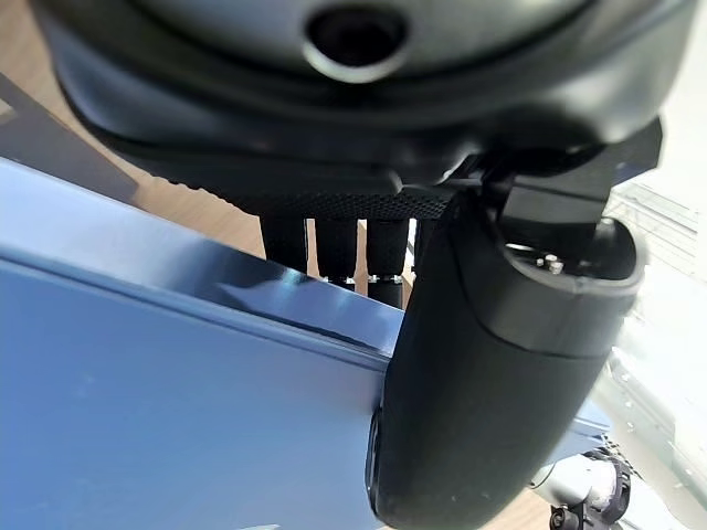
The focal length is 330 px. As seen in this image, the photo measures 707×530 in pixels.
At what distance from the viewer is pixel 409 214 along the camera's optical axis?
9.1 centimetres

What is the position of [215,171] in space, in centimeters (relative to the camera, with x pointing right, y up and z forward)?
(-2.7, 1.9, 5.9)

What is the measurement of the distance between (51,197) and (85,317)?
0.027 metres

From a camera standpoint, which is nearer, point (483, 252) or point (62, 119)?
point (483, 252)

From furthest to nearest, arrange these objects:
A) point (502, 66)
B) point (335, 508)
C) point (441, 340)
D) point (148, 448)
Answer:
1. point (335, 508)
2. point (148, 448)
3. point (441, 340)
4. point (502, 66)

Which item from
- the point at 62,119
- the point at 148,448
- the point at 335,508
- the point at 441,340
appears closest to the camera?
the point at 441,340

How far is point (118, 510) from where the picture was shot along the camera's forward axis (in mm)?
106

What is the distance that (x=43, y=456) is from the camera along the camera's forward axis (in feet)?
0.293

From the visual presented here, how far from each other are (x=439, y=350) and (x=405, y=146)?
0.132 ft

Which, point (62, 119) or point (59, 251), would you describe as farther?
point (62, 119)

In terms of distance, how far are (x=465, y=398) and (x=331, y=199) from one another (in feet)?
0.183

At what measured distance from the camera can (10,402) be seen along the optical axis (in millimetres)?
79

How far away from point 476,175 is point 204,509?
13.6 centimetres

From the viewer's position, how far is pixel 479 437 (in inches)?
2.86

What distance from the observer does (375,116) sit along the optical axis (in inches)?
1.94

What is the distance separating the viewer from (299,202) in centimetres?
8.5

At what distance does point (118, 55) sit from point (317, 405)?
8.7 cm

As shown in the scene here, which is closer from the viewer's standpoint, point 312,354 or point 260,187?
point 260,187

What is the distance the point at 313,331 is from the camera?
87 mm

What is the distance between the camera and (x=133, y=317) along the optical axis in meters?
0.076

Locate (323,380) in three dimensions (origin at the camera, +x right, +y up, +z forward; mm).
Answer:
(-13, -29, 92)

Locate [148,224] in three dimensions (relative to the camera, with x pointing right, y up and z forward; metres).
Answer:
(-0.055, 0.013, 0.083)

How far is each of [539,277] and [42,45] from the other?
0.612m
